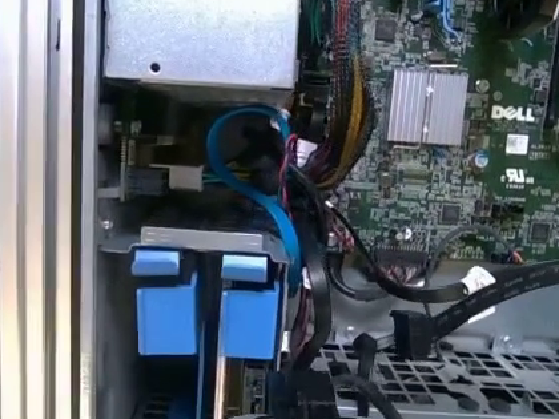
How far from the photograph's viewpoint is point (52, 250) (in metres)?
0.34

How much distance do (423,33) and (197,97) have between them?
16.3 centimetres

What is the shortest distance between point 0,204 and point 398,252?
256 millimetres

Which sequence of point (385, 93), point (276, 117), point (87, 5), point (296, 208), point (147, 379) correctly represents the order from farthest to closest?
1. point (385, 93)
2. point (147, 379)
3. point (296, 208)
4. point (276, 117)
5. point (87, 5)

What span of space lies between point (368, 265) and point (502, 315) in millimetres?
101

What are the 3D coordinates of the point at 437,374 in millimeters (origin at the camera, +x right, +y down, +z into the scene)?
(91, 96, 305)

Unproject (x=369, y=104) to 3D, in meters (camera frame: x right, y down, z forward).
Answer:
(0.041, -0.048, 0.244)

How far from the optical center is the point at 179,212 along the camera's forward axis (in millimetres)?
230

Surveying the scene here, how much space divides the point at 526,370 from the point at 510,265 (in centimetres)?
6.6

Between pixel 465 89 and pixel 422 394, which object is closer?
pixel 422 394

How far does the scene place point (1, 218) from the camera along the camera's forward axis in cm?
33.5

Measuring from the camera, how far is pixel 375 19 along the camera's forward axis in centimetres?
31.0

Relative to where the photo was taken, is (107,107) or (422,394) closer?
(107,107)

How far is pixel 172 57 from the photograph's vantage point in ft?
0.56

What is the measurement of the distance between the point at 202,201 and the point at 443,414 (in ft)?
0.52

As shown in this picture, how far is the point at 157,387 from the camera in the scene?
1.004 ft

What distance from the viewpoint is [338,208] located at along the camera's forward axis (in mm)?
323

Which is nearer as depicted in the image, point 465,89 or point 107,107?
point 107,107

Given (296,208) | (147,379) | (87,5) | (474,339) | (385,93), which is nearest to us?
(87,5)

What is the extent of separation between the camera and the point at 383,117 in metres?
0.32

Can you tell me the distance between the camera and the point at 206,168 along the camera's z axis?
9.70 inches

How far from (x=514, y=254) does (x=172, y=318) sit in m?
0.22

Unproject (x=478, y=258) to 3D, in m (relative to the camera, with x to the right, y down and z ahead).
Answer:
(0.124, 0.031, 0.333)
